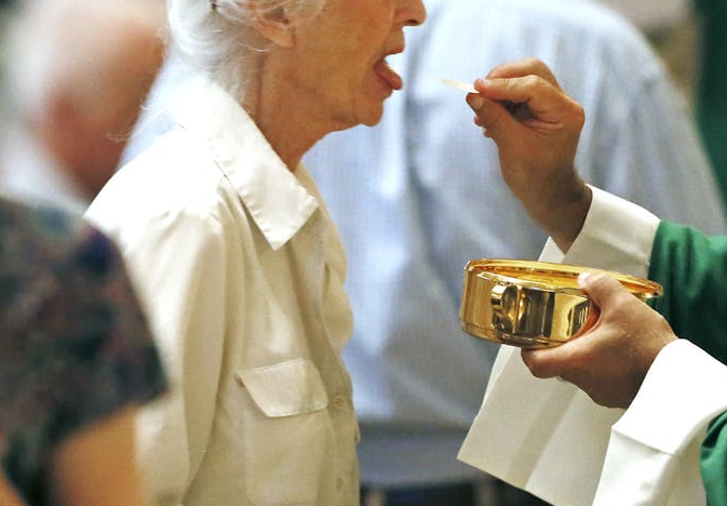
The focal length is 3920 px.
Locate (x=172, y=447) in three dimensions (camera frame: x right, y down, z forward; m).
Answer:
(-0.24, 0.25, 5.02)

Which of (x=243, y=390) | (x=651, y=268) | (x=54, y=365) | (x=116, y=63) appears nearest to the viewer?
(x=54, y=365)

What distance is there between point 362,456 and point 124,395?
10.9 ft

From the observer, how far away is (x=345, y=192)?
7.24 metres

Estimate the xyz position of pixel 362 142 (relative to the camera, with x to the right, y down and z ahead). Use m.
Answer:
(0.00, -0.21, 7.25)

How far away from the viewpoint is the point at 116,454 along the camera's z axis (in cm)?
383

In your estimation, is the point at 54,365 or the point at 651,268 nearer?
the point at 54,365

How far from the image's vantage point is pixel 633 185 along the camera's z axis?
713 cm

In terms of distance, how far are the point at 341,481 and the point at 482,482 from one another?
1.46m

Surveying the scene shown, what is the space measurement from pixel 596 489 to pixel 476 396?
3.92 ft

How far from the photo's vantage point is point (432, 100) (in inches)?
284

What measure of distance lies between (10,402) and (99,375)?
11 cm

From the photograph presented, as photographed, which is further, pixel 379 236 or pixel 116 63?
pixel 116 63

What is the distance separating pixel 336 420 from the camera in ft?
18.5

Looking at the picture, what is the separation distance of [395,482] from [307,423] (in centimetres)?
174

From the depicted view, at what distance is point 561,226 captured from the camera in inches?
251

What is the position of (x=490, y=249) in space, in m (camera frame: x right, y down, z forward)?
(0.23, -0.01, 7.08)

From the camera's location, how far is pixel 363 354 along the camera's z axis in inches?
280

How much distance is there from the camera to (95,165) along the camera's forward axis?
32.5 feet

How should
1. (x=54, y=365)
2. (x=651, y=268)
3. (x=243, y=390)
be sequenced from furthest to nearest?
1. (x=651, y=268)
2. (x=243, y=390)
3. (x=54, y=365)

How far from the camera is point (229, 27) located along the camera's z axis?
5515 mm

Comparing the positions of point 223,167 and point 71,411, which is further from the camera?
point 223,167

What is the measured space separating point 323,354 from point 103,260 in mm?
1755
